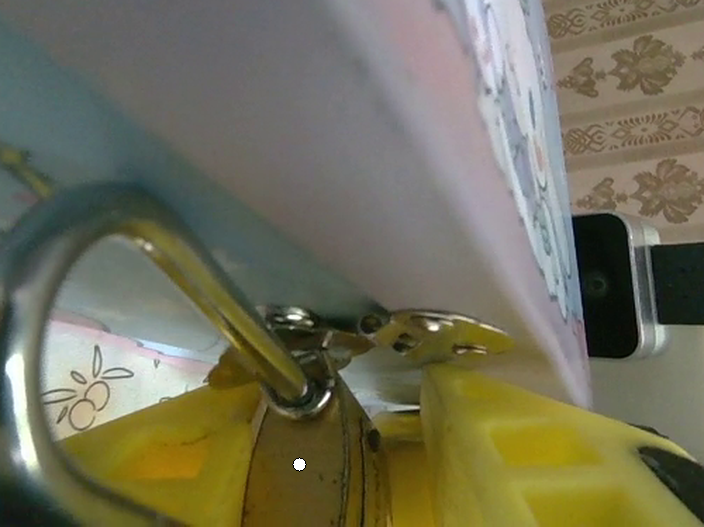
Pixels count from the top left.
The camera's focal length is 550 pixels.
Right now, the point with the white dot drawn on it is 22 millimetres from the gripper tips.
